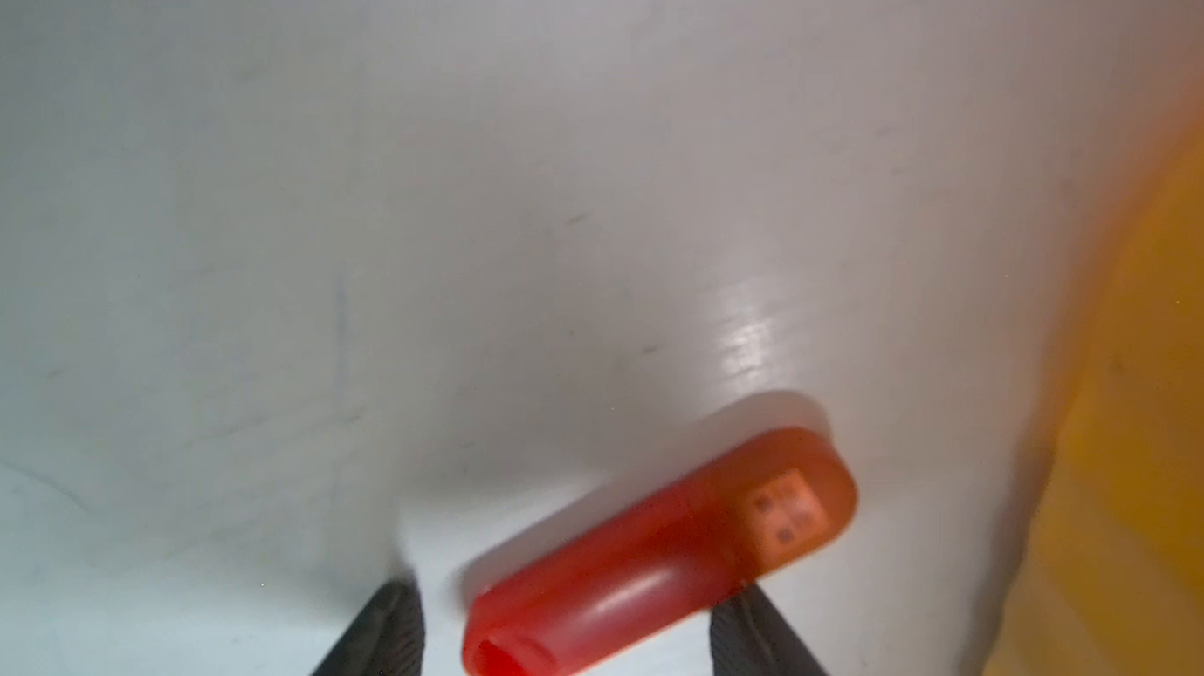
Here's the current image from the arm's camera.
Question: How long do you think the red flash drive @ (765, 503) is? Answer in a sentence.
Answer: It comes to about 6.3 centimeters.

